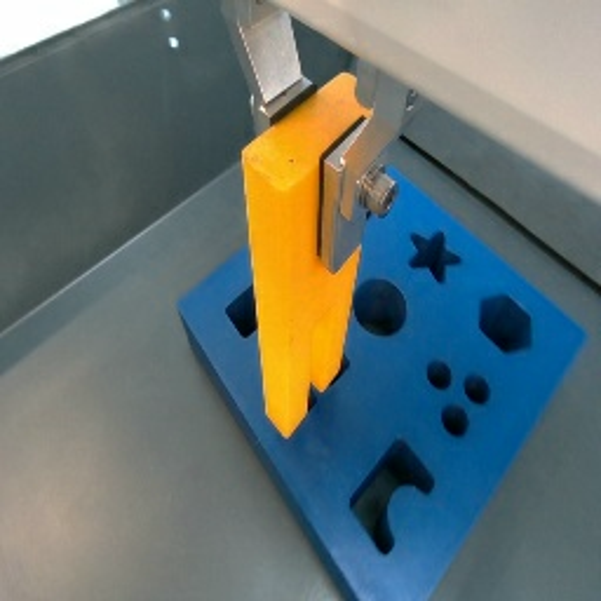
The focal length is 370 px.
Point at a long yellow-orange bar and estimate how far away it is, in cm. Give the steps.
Pixel: (304, 311)
Edge pixels: (293, 431), (303, 104)
Apparent size = √((303 − 293)² + (431 − 104)²) = 327 px
Physical size ≈ 14.7 cm
Depth = focal length × physical size ÷ apparent size = 370 × 14.7 ÷ 327 = 16.6 cm
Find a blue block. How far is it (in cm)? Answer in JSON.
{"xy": [454, 358], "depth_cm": 27.0}
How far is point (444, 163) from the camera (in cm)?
43.0
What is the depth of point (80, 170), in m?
0.338
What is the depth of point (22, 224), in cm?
32.2
